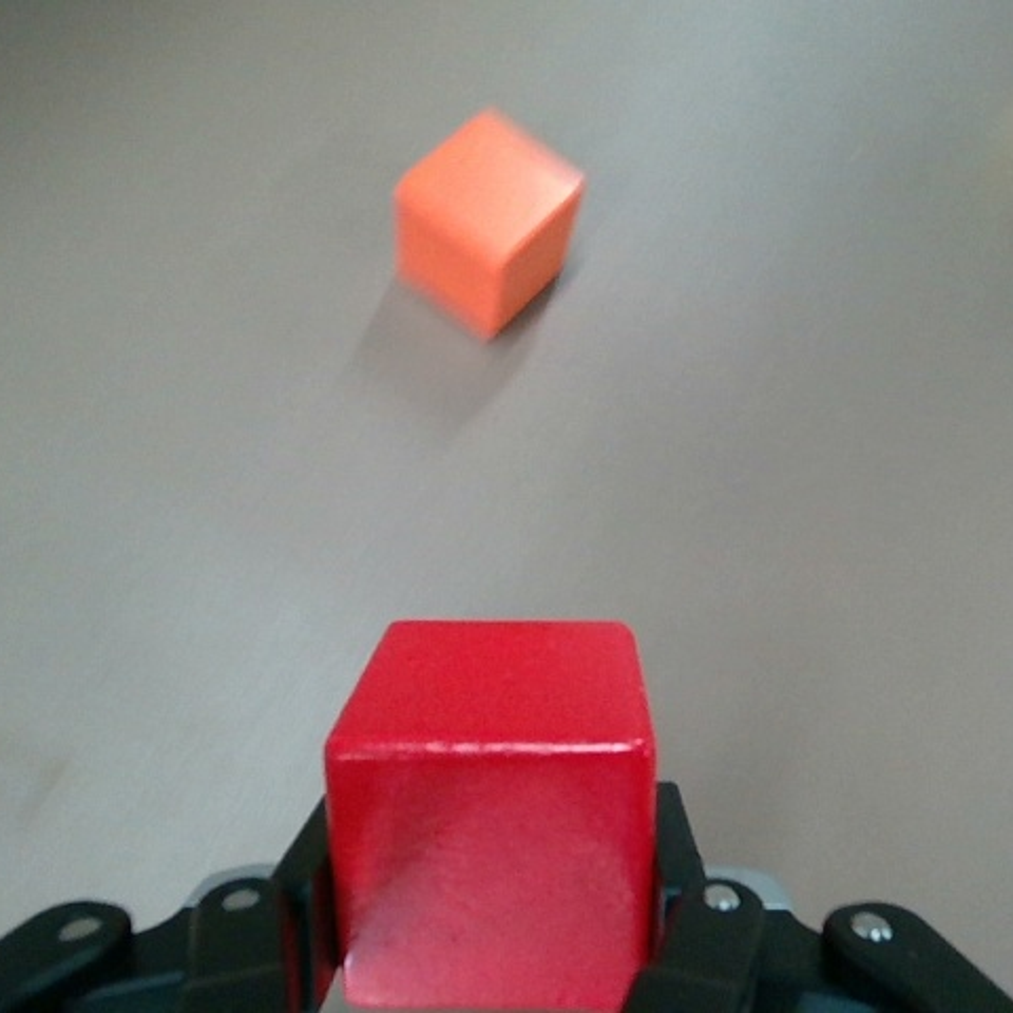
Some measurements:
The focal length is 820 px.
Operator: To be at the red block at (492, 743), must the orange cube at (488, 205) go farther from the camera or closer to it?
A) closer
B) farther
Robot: A) closer
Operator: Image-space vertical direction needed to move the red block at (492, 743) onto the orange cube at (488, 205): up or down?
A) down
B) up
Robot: B) up
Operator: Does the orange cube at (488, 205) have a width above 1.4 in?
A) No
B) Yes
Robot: B) Yes
